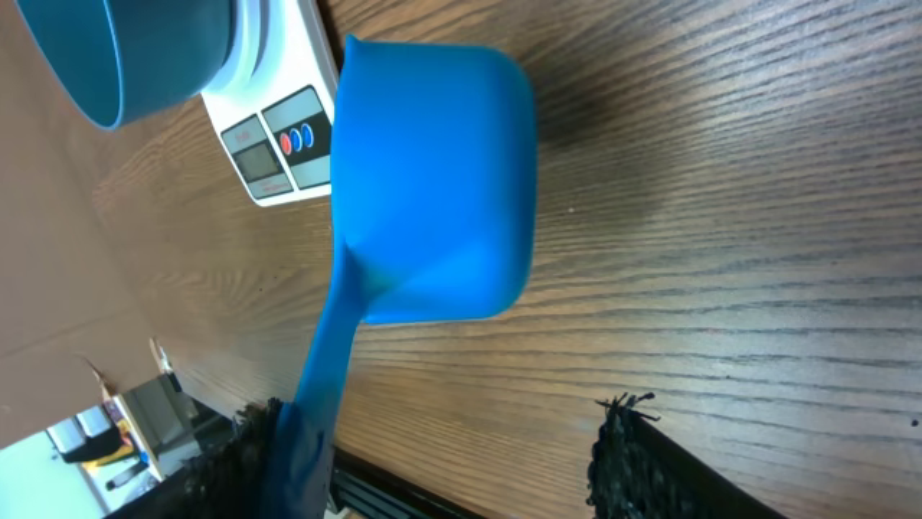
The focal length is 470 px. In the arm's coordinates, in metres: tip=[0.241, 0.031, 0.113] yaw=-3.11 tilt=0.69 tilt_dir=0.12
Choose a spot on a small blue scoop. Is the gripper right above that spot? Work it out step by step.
Small blue scoop: pixel (434, 180)
Where the gripper would land: (665, 231)
Offset right in the picture ≈ -0.032 m
Offset up in the picture ≈ 0.038 m
Picture right, in the arm's axes = (cos(yaw), sin(yaw)) = (cos(-3.11), sin(-3.11)) = (-1.000, -0.032)
Picture up, in the arm's axes = (-sin(yaw), cos(yaw)) = (0.032, -1.000)
Move = offset right × picture right + offset up × picture up = -0.032 × (-1.000, -0.032) + 0.038 × (0.032, -1.000) = (0.033, -0.037) m
Target = tip + move = (0.241, 0.031) + (0.033, -0.037) = (0.274, -0.006) m
Distance to move = √(0.033² + (-0.037)²) = 0.050 m
Lined up (within 0.02 m)? 0.050 ≥ 0.02, so no
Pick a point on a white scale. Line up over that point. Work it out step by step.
White scale: pixel (270, 92)
Where the gripper would land: (665, 231)
Offset right in the picture ≈ -0.237 m
Offset up in the picture ≈ 0.032 m
Picture right, in the arm's axes = (cos(yaw), sin(yaw)) = (cos(-3.11), sin(-3.11)) = (-1.000, -0.032)
Picture up, in the arm's axes = (-sin(yaw), cos(yaw)) = (0.032, -1.000)
Move = offset right × picture right + offset up × picture up = -0.237 × (-1.000, -0.032) + 0.032 × (0.032, -1.000) = (0.238, -0.024) m
Target = tip + move = (0.241, 0.031) + (0.238, -0.024) = (0.479, 0.007) m
Distance to move = √(0.238² + (-0.024)²) = 0.239 m
Lined up before the move (within 0.02 m)? 0.239 ≥ 0.02, so no
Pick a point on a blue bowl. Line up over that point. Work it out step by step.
Blue bowl: pixel (136, 51)
Where the gripper would land: (665, 231)
Offset right in the picture ≈ -0.210 m
Offset up in the picture ≈ 0.061 m
Picture right, in the arm's axes = (cos(yaw), sin(yaw)) = (cos(-3.11), sin(-3.11)) = (-1.000, -0.032)
Picture up, in the arm's axes = (-sin(yaw), cos(yaw)) = (0.032, -1.000)
Move = offset right × picture right + offset up × picture up = -0.210 × (-1.000, -0.032) + 0.061 × (0.032, -1.000) = (0.212, -0.054) m
Target = tip + move = (0.241, 0.031) + (0.212, -0.054) = (0.453, -0.023) m
Distance to move = √(0.212² + (-0.054)²) = 0.219 m
Lined up before the move (within 0.02 m)? 0.219 ≥ 0.02, so no
